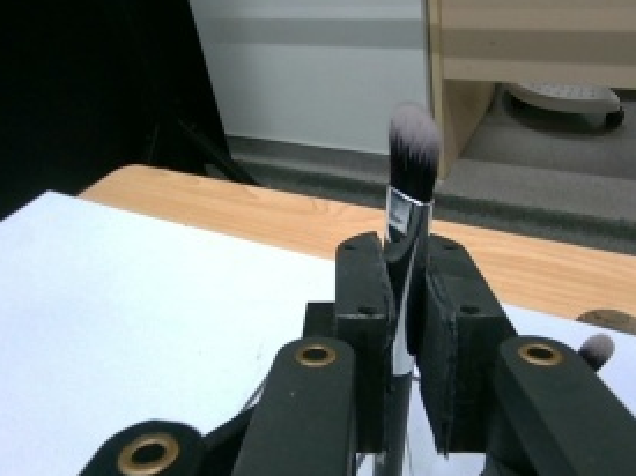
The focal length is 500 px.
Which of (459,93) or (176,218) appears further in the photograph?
(459,93)

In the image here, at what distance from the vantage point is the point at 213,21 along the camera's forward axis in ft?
5.246

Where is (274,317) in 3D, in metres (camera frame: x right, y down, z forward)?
(-0.029, 0.055, 0.346)

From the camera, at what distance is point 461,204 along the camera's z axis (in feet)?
4.734

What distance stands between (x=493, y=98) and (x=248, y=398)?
6.119 ft

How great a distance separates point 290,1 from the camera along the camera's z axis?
4.697ft

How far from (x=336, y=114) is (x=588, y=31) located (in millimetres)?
737

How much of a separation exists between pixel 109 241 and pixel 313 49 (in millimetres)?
1183

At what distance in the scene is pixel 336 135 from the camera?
5.353 feet

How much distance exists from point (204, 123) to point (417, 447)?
56.59 inches

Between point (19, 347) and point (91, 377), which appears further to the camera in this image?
point (19, 347)

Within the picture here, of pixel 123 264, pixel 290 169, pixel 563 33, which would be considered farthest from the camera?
pixel 290 169

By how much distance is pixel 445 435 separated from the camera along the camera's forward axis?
0.081 m

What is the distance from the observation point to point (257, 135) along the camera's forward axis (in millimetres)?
1805

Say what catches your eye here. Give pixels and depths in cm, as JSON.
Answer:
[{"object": "makeup brush", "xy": [410, 199], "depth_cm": 8.8}]

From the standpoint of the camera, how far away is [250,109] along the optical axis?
1.749 meters

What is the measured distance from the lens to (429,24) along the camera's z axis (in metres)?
1.281

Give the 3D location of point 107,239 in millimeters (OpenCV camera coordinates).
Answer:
(-187, 1, 462)
